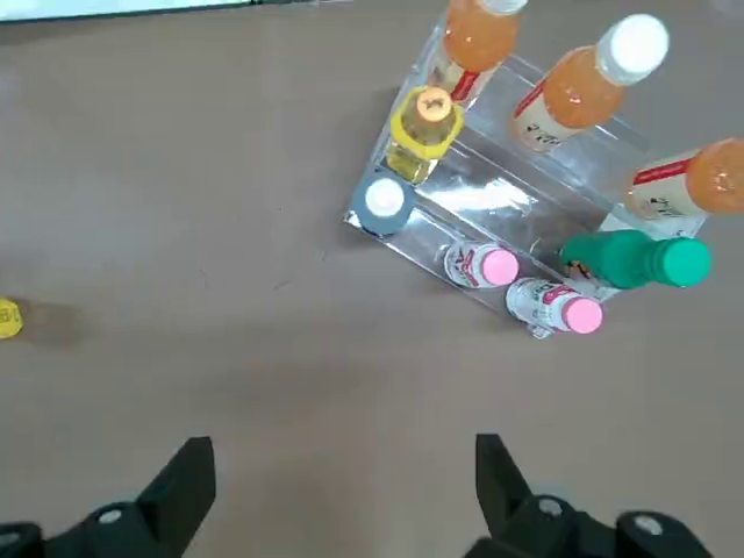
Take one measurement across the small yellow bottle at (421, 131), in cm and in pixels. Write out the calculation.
Actual size ≈ 6.1 cm
Edge pixels: (394, 111), (446, 150)
Apparent size = √((446 − 394)² + (150 − 111)²) = 65 px
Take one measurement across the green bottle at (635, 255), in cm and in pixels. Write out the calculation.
Actual size ≈ 6.0 cm
Edge pixels: (635, 230), (635, 287)
Apparent size = 287 − 230 = 57 px
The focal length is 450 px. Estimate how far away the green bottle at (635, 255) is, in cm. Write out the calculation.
Depth = focal length × actual size ÷ apparent size = 450 × 6.0 ÷ 57 = 47.4 cm
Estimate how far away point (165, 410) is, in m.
0.703
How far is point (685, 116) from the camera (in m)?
0.664
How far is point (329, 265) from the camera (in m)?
0.687
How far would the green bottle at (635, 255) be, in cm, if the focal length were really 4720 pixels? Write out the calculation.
Depth = focal length × actual size ÷ apparent size = 4720 × 6.0 ÷ 57 = 496.8 cm
